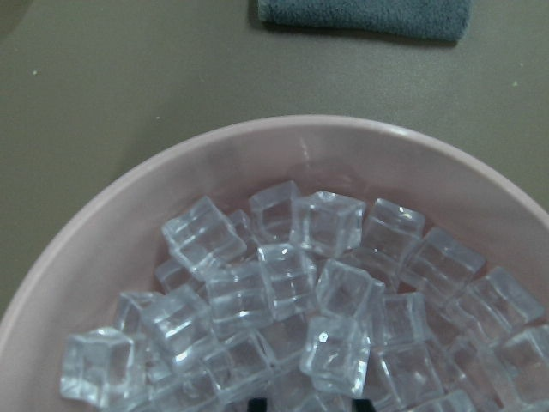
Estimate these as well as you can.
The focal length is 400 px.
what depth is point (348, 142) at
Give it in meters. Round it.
0.13 meters

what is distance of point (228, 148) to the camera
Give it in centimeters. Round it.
13 centimeters

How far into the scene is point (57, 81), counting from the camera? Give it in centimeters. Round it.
22 centimeters

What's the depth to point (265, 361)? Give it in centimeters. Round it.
16 centimeters

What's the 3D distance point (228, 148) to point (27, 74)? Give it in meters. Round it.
0.17 meters

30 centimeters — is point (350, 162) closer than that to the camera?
Yes

